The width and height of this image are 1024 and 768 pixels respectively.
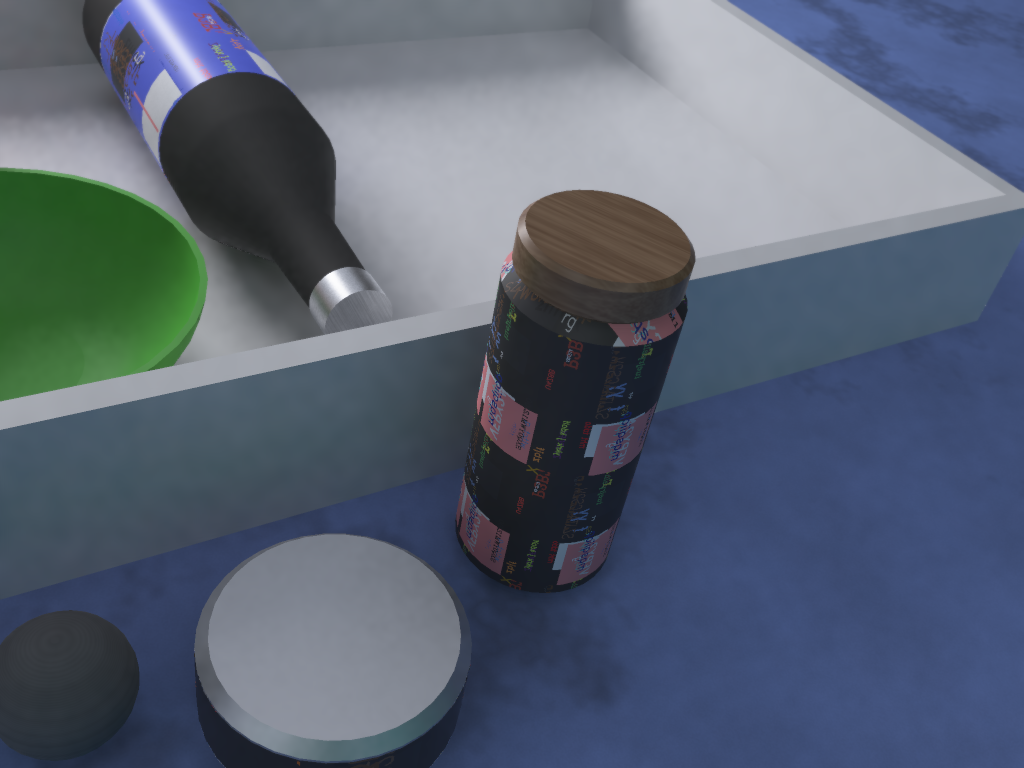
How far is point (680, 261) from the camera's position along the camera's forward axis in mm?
324

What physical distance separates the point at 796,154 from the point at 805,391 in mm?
211

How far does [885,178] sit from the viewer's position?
24.23 inches

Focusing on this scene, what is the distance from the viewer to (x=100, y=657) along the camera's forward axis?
0.307m

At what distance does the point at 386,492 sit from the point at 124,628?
111mm

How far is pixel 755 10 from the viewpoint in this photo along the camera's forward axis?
3.048 feet

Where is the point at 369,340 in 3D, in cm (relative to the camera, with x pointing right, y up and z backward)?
(-5.0, 1.5, -37.9)

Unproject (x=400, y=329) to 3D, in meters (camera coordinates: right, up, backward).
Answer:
(-0.040, 0.020, -0.386)

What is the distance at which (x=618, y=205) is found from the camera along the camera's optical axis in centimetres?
34.4

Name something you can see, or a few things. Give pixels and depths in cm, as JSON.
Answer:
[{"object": "jar", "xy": [570, 385], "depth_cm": 33.0}, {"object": "can", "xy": [331, 658], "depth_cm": 32.4}]

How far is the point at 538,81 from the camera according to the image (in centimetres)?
73.9

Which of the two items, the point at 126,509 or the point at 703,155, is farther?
the point at 703,155

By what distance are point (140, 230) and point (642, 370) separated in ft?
0.830

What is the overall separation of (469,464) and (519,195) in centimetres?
27.0

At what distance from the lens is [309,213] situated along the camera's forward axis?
46.8 centimetres

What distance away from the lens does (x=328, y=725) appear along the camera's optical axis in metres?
0.306

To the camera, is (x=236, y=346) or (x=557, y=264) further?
(x=236, y=346)

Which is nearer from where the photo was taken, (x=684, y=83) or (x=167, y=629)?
(x=167, y=629)
